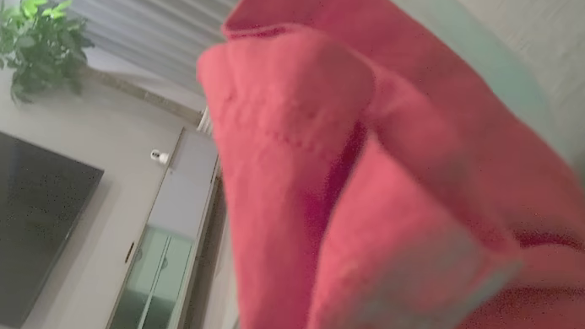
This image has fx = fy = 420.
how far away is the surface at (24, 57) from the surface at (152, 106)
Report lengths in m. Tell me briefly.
approx 1.01 m
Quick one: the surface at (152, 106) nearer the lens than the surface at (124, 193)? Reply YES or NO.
NO
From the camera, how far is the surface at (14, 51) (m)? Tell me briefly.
Close to 3.16 m.
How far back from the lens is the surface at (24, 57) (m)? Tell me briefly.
Estimated at 3.11 m.
